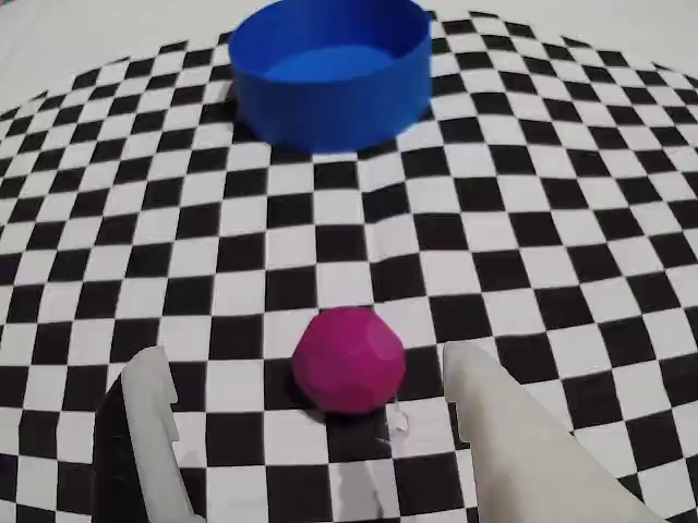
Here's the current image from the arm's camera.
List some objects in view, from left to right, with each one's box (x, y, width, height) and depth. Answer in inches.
- blue round container: [229, 0, 202, 151], 12.3 in
- magenta polyhedron ball: [292, 308, 114, 106], 6.5 in

